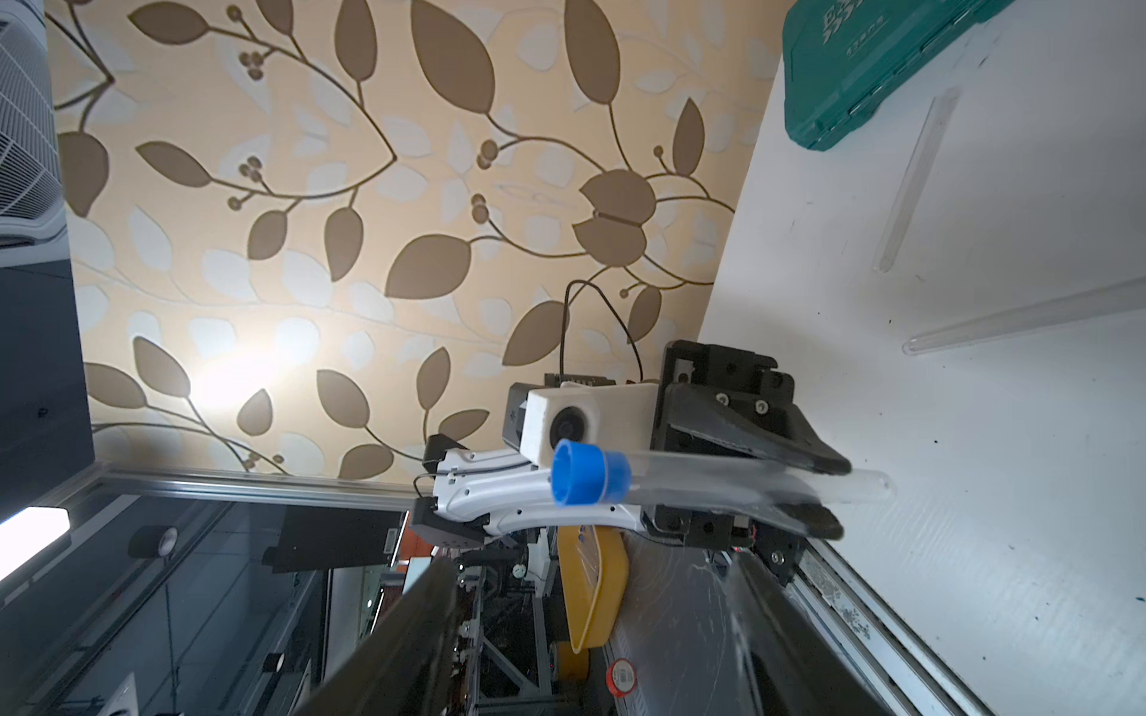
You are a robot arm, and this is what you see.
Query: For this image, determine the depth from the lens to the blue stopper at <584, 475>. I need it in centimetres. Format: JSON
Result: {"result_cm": 11.2}
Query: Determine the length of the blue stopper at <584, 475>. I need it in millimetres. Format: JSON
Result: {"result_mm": 24}
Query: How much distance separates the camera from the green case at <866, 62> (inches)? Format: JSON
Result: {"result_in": 15.2}
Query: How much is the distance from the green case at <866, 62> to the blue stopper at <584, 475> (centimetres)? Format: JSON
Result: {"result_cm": 48.3}
